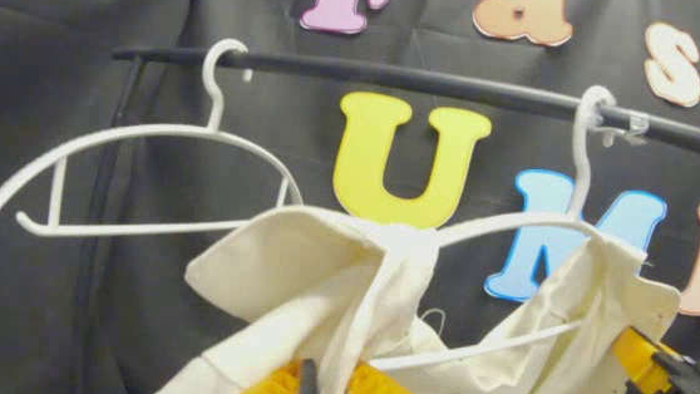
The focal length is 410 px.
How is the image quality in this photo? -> The image is somewhat soft and grainy, but the main objects are easy to make out.
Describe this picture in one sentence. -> Two white hangers hang from a dark rail in front of a black backdrop with colourful letters, and one of them holds a cream garment near yellow and black gripper parts.
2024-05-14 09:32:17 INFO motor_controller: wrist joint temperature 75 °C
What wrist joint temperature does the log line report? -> 75 °C
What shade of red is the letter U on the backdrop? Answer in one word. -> Yellow
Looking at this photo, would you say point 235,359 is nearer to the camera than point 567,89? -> yes
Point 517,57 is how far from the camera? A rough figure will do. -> 824 millimeters
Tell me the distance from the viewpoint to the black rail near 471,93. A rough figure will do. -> 267 millimeters
